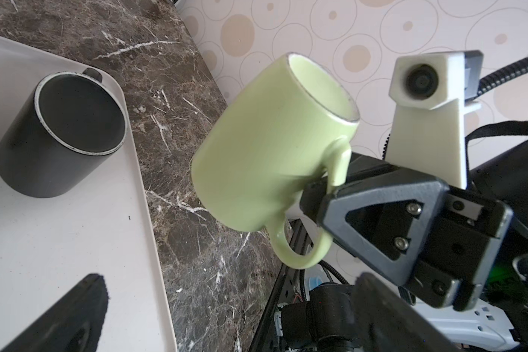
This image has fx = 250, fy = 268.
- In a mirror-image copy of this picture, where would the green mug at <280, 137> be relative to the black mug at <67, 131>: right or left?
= left
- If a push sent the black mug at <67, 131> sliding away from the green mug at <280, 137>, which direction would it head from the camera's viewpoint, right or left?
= left
